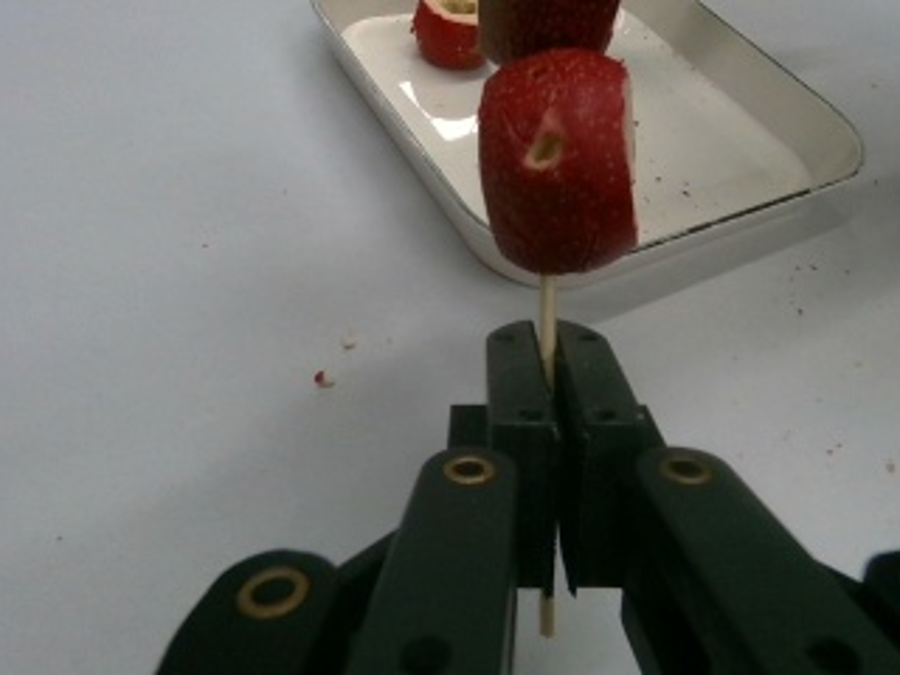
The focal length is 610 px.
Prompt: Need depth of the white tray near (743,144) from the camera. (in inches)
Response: about 8.5 inches

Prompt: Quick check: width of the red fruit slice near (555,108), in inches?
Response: about 0.8 inches

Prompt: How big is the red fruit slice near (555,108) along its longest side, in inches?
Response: about 1.1 inches

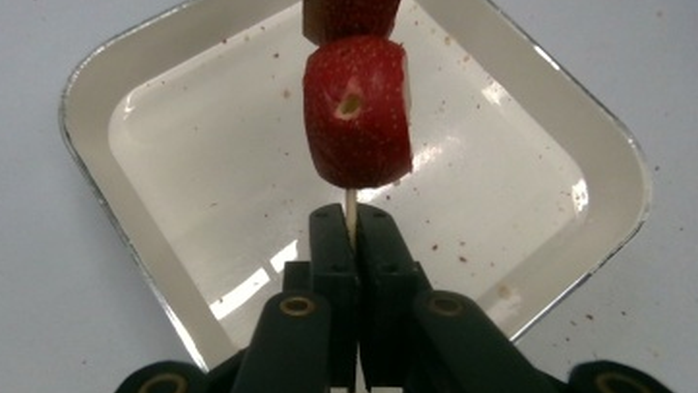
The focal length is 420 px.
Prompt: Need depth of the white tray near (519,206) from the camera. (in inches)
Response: about 5.6 inches

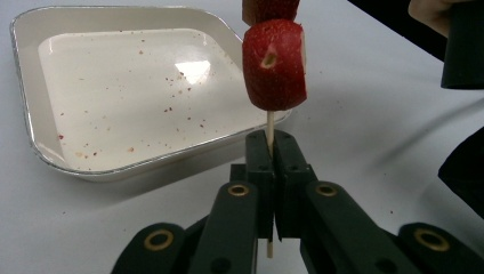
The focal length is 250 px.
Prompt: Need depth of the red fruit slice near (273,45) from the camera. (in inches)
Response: about 3.0 inches

